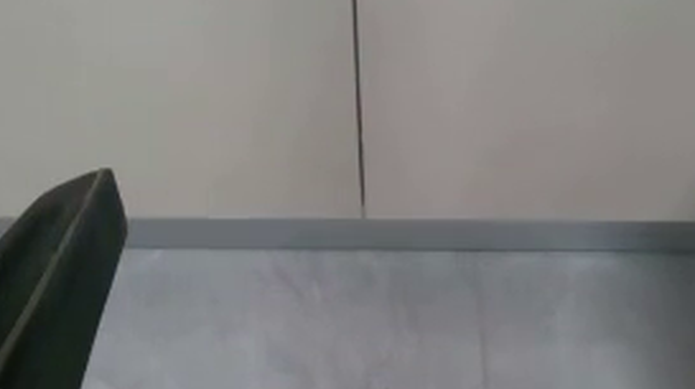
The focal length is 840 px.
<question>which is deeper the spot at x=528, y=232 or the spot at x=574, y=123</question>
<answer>spot at x=528, y=232</answer>
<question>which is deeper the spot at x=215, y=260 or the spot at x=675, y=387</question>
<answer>spot at x=215, y=260</answer>
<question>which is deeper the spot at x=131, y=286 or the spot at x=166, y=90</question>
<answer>spot at x=131, y=286</answer>
